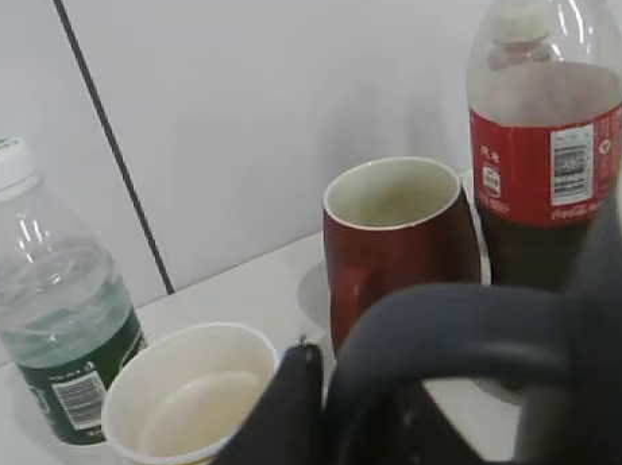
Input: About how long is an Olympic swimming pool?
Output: 50 metres
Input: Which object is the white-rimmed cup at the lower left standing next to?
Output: It is next to a clear bottle with a green label.
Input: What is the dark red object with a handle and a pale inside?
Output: A mug
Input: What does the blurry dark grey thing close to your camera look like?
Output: It looks like a thick, smooth, curved bar, a bit like a handle.
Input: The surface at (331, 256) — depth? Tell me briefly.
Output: Close to 364 millimetres.
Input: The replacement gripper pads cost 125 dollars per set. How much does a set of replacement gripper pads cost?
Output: 125 dollars
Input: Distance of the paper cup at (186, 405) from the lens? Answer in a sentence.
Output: I'd estimate 293 millimetres.
